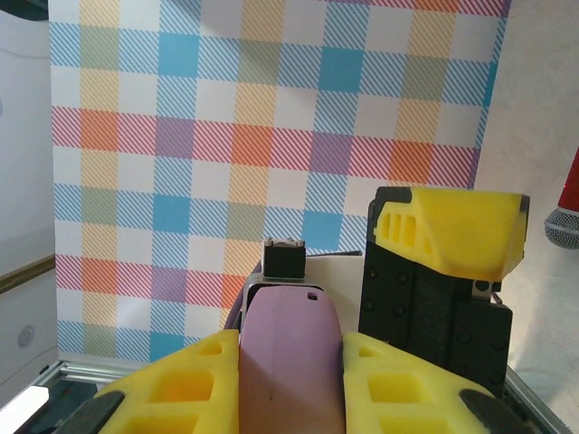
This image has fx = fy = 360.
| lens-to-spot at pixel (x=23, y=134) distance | 80 inches |
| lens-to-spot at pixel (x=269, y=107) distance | 30 inches |
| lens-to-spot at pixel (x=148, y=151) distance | 32 inches |
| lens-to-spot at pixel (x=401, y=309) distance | 7 inches |
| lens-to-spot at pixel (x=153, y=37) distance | 30 inches |
